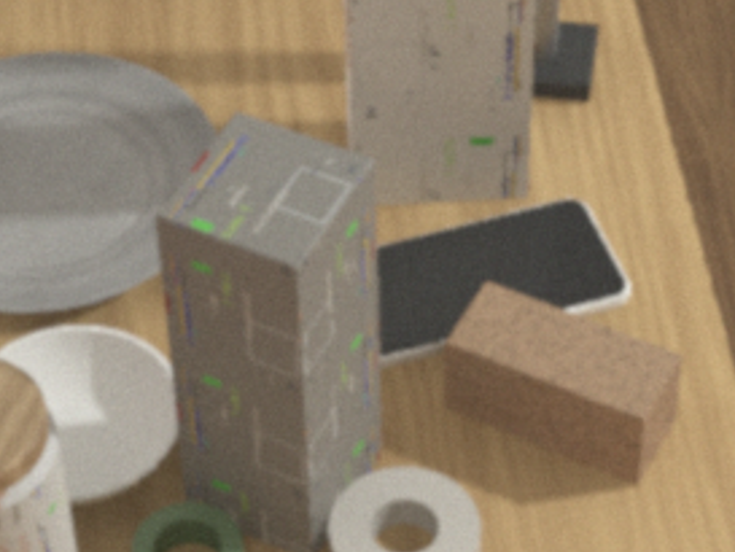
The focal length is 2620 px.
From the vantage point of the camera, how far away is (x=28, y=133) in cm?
141.3

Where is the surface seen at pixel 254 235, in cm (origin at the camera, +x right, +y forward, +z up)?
(-4.7, 108.6, 1.7)

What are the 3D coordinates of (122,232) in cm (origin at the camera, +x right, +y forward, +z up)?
(-12.8, 136.2, 2.2)

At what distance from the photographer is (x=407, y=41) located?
129.2cm

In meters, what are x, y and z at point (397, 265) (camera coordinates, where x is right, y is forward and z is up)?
(0.015, 1.338, 0.006)

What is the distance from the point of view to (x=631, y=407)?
1.219m

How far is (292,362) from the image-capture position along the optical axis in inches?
44.11

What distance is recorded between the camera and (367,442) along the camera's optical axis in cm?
123.8

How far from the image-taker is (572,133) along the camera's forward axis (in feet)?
4.632

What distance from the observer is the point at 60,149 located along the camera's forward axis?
1405 millimetres

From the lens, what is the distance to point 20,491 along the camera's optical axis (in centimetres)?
109.9

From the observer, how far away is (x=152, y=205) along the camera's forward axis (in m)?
1.371
